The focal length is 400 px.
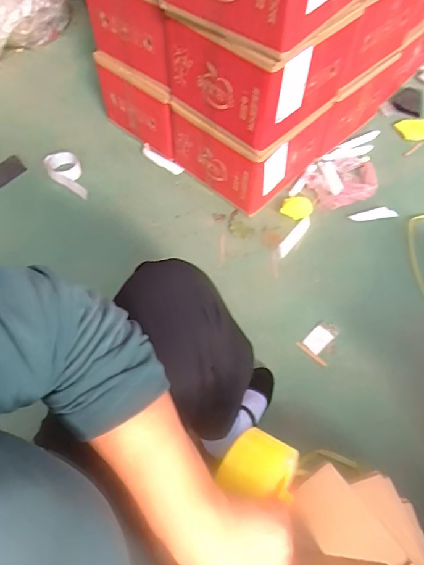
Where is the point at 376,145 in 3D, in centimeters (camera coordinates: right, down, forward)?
(49.0, -40.8, 122.3)

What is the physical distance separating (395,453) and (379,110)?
102.2cm

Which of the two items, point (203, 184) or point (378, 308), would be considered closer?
point (378, 308)

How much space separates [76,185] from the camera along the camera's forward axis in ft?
3.705

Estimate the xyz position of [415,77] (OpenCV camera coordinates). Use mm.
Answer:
(683, -691, 1393)

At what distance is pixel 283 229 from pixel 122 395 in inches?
32.92

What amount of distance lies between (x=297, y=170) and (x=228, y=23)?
17.65 inches

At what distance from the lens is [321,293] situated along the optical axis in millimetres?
967

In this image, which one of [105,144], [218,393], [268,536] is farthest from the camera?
[105,144]

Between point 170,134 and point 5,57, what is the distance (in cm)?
85.8

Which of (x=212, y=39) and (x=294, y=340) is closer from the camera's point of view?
(x=212, y=39)

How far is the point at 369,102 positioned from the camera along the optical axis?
115.0 centimetres

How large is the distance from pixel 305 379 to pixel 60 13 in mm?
1463

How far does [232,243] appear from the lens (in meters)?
1.049

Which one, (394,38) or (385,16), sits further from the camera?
(394,38)

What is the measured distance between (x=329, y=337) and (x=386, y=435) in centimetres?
22.4

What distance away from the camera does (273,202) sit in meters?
1.089

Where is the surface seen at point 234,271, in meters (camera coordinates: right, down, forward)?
(0.056, -0.027, 1.010)

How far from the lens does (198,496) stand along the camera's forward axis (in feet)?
1.013

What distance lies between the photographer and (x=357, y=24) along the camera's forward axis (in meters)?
0.859

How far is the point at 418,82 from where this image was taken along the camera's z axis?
1.376 meters

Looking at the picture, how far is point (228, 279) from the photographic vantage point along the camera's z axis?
0.998 metres

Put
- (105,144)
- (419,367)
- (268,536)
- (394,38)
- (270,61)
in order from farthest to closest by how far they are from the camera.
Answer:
1. (105,144)
2. (394,38)
3. (419,367)
4. (270,61)
5. (268,536)
